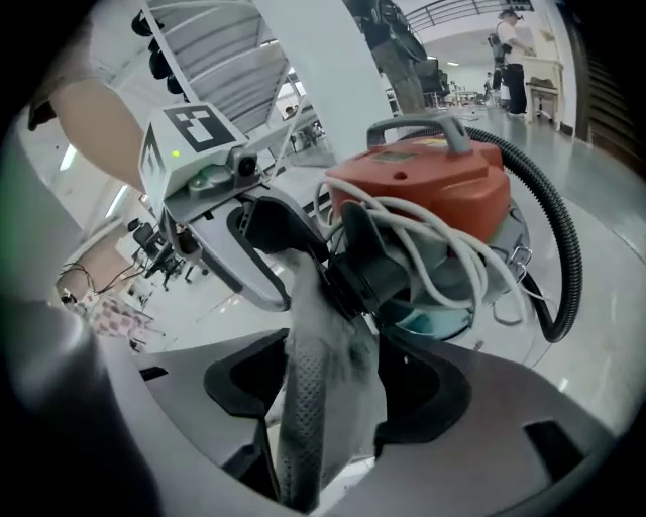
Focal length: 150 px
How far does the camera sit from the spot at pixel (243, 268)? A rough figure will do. 4 inches.
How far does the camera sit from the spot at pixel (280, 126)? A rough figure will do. 23 inches.
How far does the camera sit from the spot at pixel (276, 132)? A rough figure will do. 24 inches.
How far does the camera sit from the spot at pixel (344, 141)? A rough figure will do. 21 inches.
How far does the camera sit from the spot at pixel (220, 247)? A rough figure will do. 4 inches.
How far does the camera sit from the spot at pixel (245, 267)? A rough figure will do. 4 inches.
